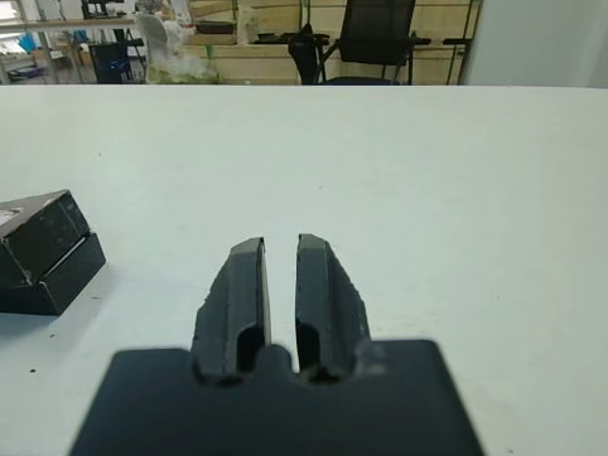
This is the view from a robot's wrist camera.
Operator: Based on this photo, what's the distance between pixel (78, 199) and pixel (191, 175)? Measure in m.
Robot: Pixel (78, 199) and pixel (191, 175) are 0.092 m apart.
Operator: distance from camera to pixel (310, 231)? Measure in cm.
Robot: The estimated depth of pixel (310, 231) from the camera is 25.2 cm.
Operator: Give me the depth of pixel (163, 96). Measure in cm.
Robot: Pixel (163, 96) sits 62.1 cm from the camera.
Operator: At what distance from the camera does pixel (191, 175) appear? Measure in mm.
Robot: The depth of pixel (191, 175) is 335 mm.
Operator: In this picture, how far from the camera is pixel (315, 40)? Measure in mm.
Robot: Along the camera's viewing axis, pixel (315, 40) is 2235 mm out.
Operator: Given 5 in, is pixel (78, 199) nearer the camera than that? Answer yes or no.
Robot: no
